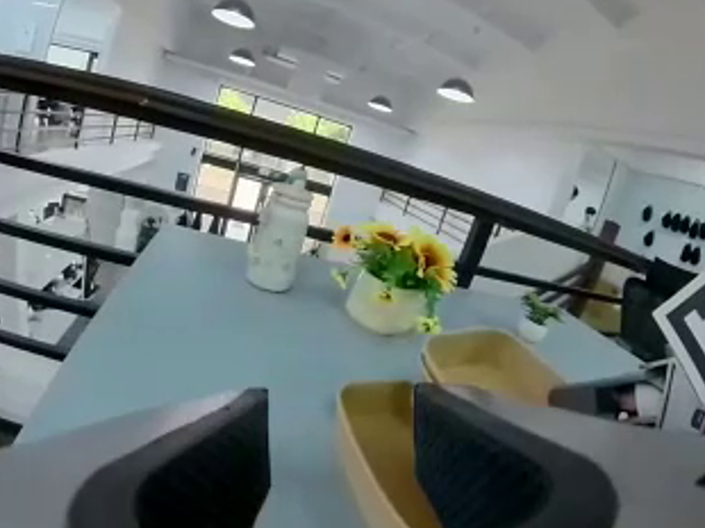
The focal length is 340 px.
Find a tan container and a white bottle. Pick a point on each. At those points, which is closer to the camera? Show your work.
Tan container: pixel (492, 360), depth: about 31.0 cm
White bottle: pixel (280, 231), depth: about 51.2 cm
Compare the depths: 31.0 < 51.2
Closer to the camera: tan container
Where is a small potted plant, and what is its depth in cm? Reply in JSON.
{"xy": [537, 312], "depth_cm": 65.4}
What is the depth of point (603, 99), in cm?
352.4
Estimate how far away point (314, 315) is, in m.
0.510
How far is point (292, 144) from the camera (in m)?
0.767
